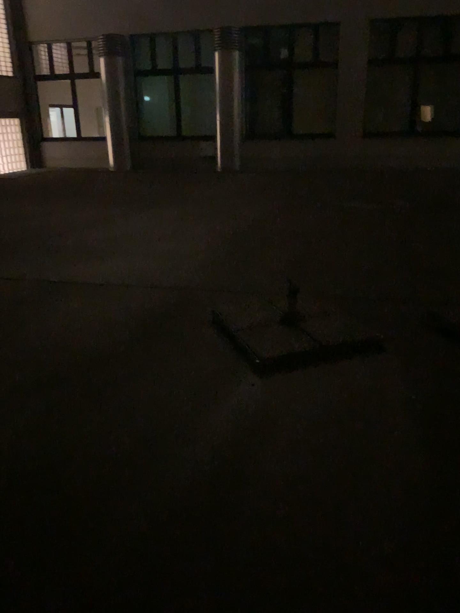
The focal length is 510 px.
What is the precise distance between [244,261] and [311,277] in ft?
2.63

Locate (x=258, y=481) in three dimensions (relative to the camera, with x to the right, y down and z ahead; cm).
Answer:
(12, 74, 208)

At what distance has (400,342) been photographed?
3.24 m

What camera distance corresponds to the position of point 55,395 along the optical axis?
276 cm

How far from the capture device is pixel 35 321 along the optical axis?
3.71m

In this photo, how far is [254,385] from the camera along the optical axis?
280 cm

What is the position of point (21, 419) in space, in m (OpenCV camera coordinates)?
(-1.04, 0.60, 2.56)

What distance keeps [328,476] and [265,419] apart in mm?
479

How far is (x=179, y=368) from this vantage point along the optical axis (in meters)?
2.99

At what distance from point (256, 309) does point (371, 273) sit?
4.90 ft

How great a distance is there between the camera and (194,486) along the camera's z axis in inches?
81.3

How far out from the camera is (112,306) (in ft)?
12.9

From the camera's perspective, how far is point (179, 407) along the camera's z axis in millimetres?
2621

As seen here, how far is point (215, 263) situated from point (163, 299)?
3.35ft

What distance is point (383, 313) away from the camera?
12.1 feet

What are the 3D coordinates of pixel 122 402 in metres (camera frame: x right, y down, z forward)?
(-0.56, 0.54, 2.68)
